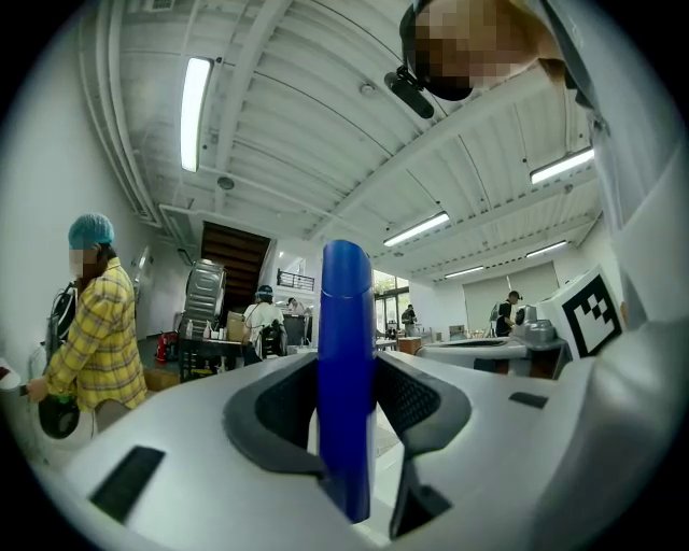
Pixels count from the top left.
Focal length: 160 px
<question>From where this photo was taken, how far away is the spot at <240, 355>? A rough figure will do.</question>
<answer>167 cm</answer>
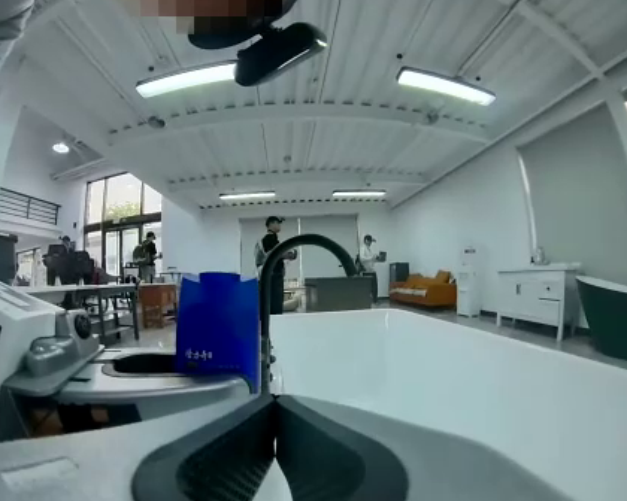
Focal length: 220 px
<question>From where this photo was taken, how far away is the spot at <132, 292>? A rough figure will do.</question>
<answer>232 cm</answer>
